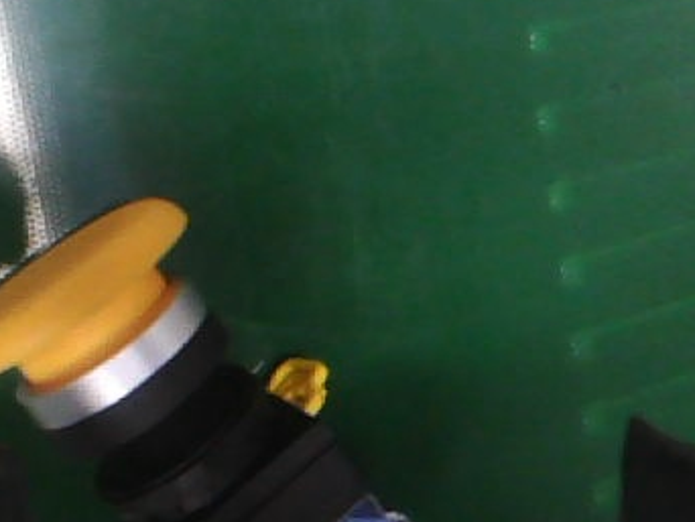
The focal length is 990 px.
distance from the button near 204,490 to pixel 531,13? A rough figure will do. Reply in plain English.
In the real scene, the button near 204,490 and pixel 531,13 are separated by 0.12m, point to point.
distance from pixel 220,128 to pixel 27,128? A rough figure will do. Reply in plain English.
In the real scene, pixel 220,128 and pixel 27,128 are separated by 0.03m, point to point.
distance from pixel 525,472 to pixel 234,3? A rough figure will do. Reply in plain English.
In the real scene, pixel 525,472 and pixel 234,3 are separated by 0.11m, point to point.
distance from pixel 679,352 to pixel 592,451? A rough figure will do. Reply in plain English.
In the real scene, pixel 679,352 and pixel 592,451 are separated by 0.03m, point to point.
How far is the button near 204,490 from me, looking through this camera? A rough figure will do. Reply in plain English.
The button near 204,490 has a depth from the camera of 0.13m.
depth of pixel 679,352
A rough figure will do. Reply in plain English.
Pixel 679,352 appears at a camera distance of 0.22m.
